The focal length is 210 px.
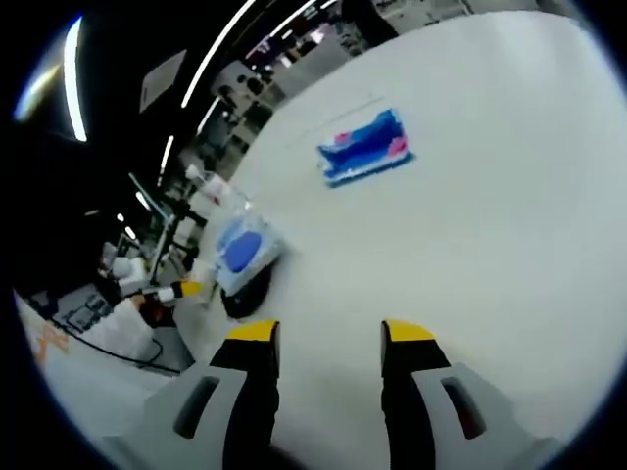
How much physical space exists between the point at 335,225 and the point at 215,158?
16.062 ft

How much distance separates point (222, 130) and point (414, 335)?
4871 millimetres

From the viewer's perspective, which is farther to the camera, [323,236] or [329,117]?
[329,117]

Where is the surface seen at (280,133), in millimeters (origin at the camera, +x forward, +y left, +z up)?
(663, 155, 333)

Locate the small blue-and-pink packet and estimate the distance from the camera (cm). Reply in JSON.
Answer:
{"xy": [365, 149], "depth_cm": 25.8}

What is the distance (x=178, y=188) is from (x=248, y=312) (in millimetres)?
5300

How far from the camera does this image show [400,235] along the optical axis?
0.583 ft

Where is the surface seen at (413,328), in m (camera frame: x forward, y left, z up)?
(0.084, -0.042, -0.048)

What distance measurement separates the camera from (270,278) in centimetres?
27.2

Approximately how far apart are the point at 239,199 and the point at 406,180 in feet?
1.231

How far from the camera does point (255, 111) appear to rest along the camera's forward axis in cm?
302.7

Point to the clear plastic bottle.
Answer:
[203, 182]

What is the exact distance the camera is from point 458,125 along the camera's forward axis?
184 mm

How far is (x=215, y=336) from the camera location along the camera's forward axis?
297 mm

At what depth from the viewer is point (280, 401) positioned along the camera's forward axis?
15.6cm

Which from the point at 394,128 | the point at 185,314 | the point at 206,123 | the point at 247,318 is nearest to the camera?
the point at 394,128

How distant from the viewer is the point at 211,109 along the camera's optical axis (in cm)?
343.7

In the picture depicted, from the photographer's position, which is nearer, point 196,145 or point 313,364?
point 313,364

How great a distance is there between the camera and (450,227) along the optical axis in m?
0.148
